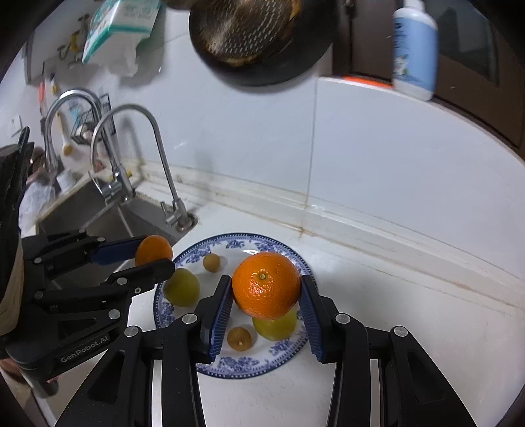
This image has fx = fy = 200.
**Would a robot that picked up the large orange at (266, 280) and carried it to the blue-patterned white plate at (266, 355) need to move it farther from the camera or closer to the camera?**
Farther.

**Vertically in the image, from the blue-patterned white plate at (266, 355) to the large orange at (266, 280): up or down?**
Up.

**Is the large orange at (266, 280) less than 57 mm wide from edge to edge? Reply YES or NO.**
YES.

